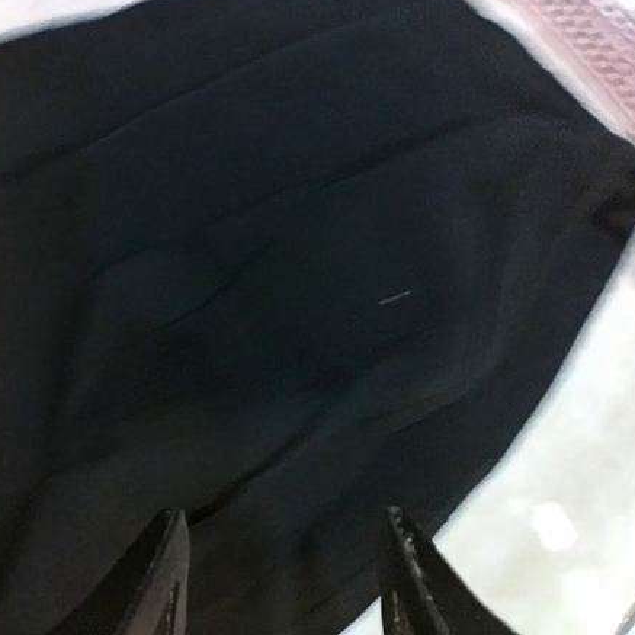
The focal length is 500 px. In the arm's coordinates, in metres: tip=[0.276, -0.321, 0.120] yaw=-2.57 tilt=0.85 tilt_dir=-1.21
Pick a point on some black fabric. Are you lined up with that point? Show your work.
Black fabric: pixel (247, 250)
Spot straight below the gripper: (221, 503)
Offset right in the picture ≈ 0.008 m
Offset up in the picture ≈ 0.117 m
Picture right, in the arm's axes = (cos(yaw), sin(yaw)) = (cos(-2.57), sin(-2.57)) = (-0.841, -0.541)
Picture up, in the arm's axes = (-sin(yaw), cos(yaw)) = (0.541, -0.841)
Move = offset right × picture right + offset up × picture up = 0.008 × (-0.841, -0.541) + 0.117 × (0.541, -0.841) = (0.057, -0.103) m
New position = tip + move = (0.276, -0.321) + (0.057, -0.103) = (0.333, -0.424) m
Length of the move = √(0.057² + (-0.103)²) = 0.118 m
Lined up (within 0.02 m)? 0.118 ≥ 0.02, so no
